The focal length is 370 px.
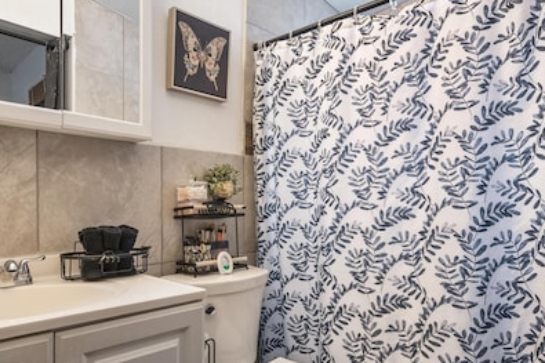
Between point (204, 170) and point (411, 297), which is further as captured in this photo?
point (204, 170)

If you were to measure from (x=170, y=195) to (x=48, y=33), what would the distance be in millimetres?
712

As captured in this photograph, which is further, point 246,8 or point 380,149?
point 246,8

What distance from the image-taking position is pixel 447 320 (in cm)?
129

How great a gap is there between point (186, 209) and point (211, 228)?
17 centimetres

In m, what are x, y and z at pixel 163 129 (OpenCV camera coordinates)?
(-0.46, -0.22, 1.50)

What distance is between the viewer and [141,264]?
129cm

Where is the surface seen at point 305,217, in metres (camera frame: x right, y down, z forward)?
(0.13, 0.16, 1.67)

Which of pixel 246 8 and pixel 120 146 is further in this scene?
pixel 246 8

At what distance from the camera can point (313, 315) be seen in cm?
159

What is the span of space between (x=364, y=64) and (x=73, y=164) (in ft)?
3.83

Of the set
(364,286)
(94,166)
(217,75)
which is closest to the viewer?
(94,166)

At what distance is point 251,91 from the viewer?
1.95 m

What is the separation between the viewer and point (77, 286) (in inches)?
38.9

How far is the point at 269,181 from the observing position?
180cm

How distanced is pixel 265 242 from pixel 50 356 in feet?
3.92

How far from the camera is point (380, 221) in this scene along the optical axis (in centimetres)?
146

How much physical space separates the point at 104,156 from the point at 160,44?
560 mm

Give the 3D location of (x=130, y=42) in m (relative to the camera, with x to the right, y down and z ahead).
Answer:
(-0.53, -0.51, 1.32)

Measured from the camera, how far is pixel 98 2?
1.24 m

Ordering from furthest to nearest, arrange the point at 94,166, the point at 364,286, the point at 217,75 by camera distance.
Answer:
the point at 217,75 > the point at 364,286 > the point at 94,166

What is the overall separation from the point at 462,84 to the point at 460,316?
75 centimetres

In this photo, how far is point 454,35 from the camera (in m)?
1.38
